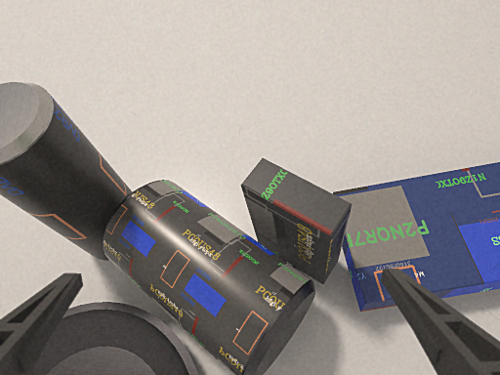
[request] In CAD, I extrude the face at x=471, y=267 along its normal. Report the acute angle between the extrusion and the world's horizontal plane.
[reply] ~90°
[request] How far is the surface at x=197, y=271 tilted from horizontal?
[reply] ~10°
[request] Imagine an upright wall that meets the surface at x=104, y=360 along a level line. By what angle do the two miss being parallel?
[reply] ~90°
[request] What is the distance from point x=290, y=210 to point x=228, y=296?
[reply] ~5.4cm
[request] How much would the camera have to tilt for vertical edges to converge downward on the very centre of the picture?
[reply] ~31°
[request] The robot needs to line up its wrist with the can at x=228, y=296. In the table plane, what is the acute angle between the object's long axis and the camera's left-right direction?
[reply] ~39°
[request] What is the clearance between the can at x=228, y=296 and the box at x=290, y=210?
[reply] ~0.8cm
